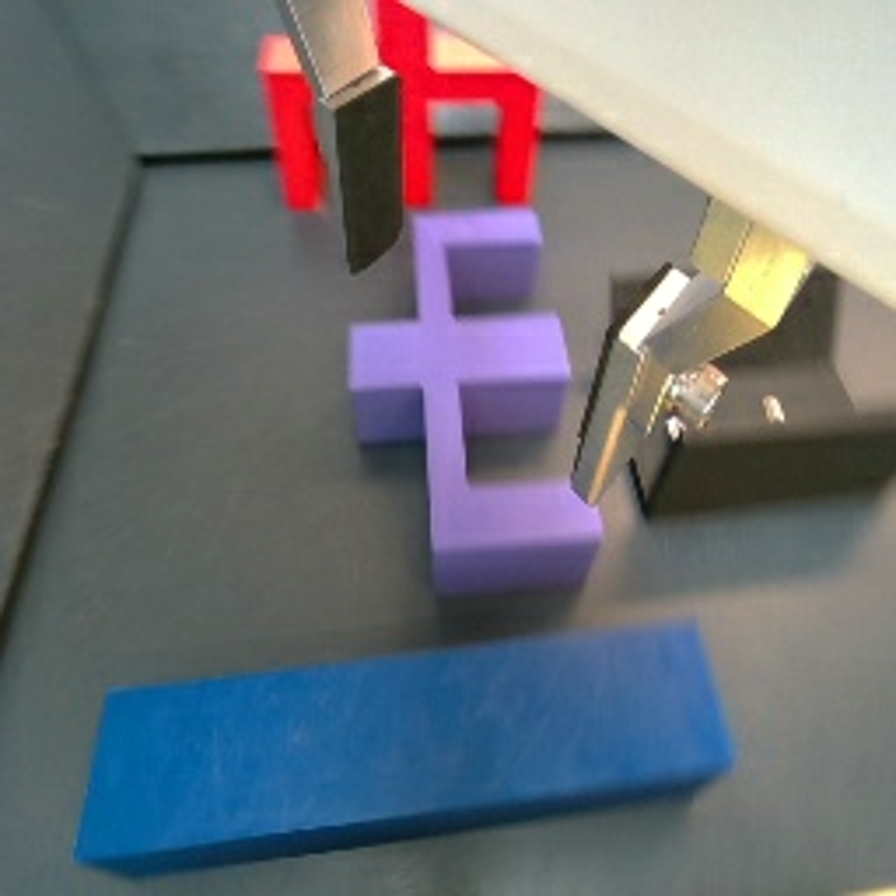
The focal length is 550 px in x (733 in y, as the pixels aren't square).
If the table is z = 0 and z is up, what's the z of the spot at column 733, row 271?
Approximately 151 mm.

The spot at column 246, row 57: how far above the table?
Approximately 38 mm.

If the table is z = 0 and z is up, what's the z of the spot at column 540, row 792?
Approximately 37 mm.

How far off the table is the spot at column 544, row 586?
Approximately 0 mm.

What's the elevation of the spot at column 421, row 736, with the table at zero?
Approximately 37 mm.

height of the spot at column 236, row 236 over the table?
Approximately 0 mm.

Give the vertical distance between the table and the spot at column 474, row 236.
Approximately 30 mm.

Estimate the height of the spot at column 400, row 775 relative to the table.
Approximately 37 mm.

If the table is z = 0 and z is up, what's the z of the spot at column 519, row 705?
Approximately 37 mm.

